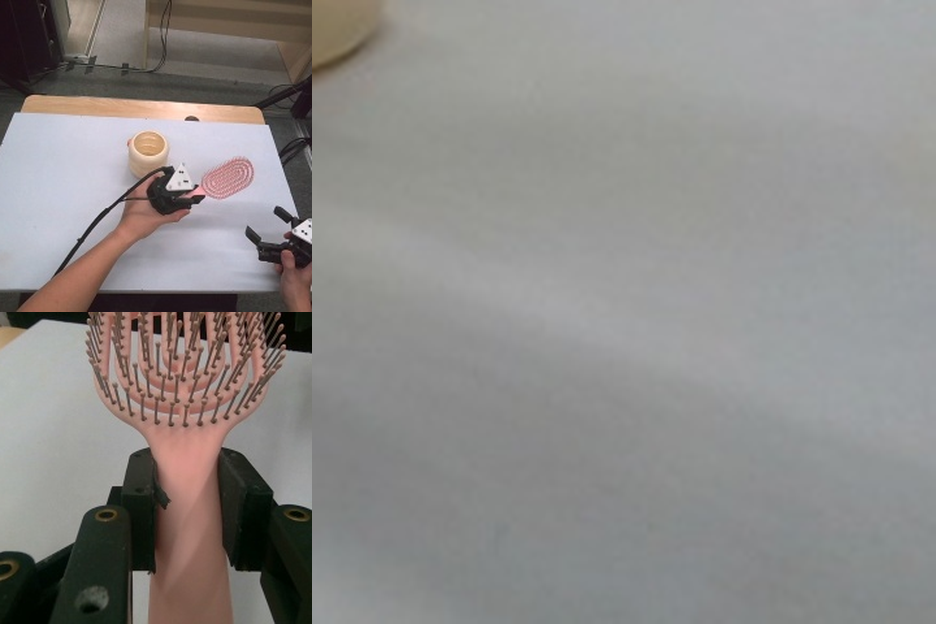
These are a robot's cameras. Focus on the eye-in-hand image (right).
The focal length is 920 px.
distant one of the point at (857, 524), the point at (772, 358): The point at (772, 358).
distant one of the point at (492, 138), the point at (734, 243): The point at (492, 138).
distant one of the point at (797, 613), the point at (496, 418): The point at (496, 418).
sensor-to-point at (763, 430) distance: 196 millimetres.
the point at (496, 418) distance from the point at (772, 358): 64 millimetres.
